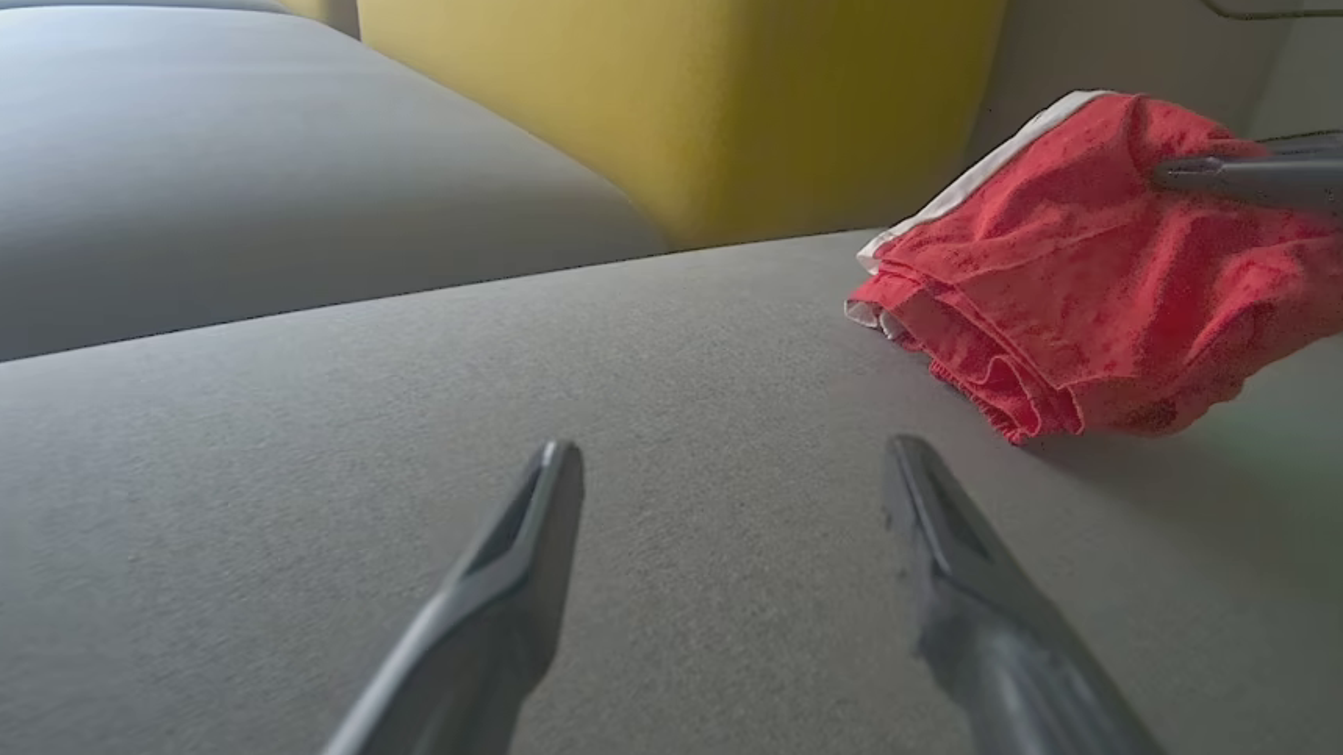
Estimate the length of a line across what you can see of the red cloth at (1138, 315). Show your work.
True span ≈ 13.0 cm
Edge pixels: (1024, 150), (1204, 409)
Apparent span = sqrt((1204 - 1024)^2 + (409 - 150)^2) = 315 px
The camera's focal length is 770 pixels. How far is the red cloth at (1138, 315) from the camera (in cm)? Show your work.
Depth = focal length * true span / apparent span = 770 * 13.0 / 315 = 31.8 cm
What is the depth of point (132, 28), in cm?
100.2
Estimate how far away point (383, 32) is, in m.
1.247
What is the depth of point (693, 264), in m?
0.457
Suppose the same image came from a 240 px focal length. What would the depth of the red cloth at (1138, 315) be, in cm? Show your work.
Depth = focal length * true span / apparent span = 240 * 13.0 / 315 = 9.9 cm
